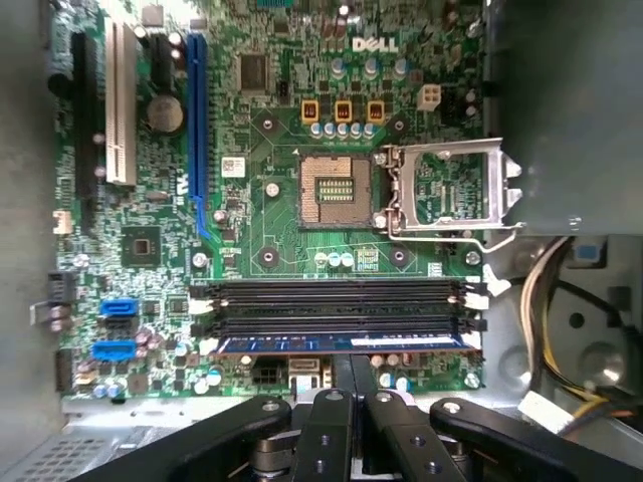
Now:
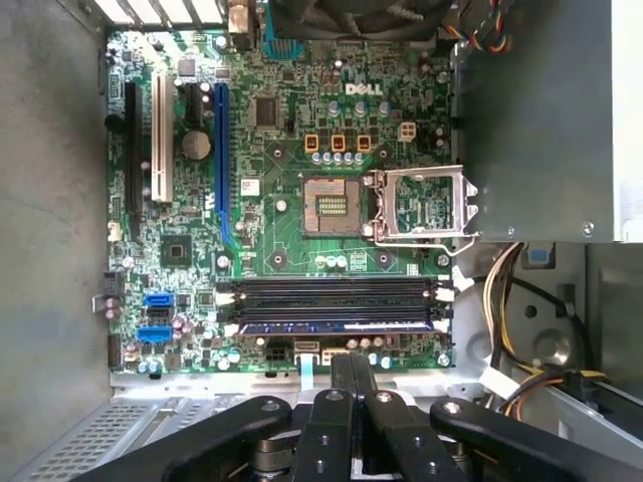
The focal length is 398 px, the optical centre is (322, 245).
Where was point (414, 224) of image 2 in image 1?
[437, 213]
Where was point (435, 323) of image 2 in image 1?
[464, 337]
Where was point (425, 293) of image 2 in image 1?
[451, 299]
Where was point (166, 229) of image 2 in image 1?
[128, 219]
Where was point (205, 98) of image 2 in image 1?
[175, 54]
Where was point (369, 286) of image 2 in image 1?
[381, 290]
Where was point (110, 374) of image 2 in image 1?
[60, 398]
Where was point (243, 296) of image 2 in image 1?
[225, 303]
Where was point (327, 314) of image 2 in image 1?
[329, 325]
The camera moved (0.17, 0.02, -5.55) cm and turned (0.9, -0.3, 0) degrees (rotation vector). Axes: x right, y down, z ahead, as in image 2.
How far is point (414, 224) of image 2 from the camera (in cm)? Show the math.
In image 1: (437, 213)
Lens distortion: small
Corrected for the turn = (437, 213) rotated by (-0.9, 0.3, 0) degrees = (439, 219)
Shift in x = 439 - 414 = 25 px
Pixels from centre = 439 - 322 = 117 px
Depth = (focal length × move right - pixels from centre × move ahead) / shift = (398 × 0.17 - 117 × (-5.55)) / 25 = (67.66 - (-649.35)) / 25 = 717.01 / 25 = 28.7 cm
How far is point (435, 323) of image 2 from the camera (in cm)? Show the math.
In image 1: (464, 337)
Lens distortion: small
Corrected for the turn = (464, 337) rotated by (-0.9, 0.3, 0) degrees = (467, 344)
Shift in x = 467 - 435 = 32 px
Pixels from centre = 467 - 322 = 145 px
Depth = (focal length × move right - pixels from centre × move ahead) / shift = (398 × 0.17 - 145 × (-5.55)) / 32 = (67.66 - (-804.75)) / 32 = 872.41 / 32 = 27.3 cm
